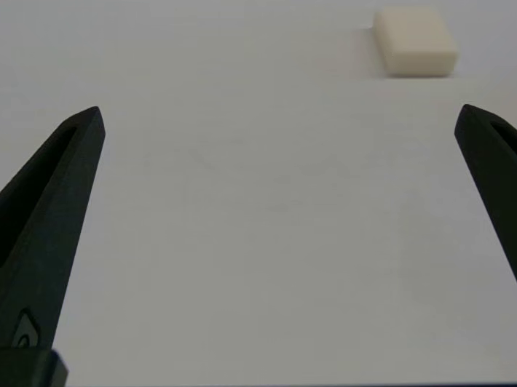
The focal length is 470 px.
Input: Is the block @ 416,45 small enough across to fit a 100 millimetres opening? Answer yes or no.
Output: yes
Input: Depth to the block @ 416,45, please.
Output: 16.4 inches, roughly.
